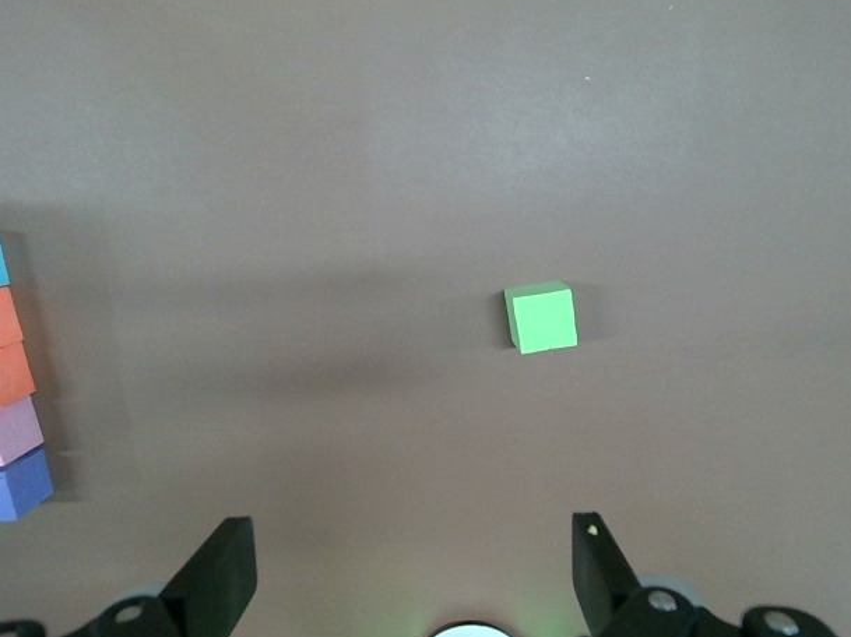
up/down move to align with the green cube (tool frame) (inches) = 1.2 up
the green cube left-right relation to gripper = right
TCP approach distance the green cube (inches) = 15.1
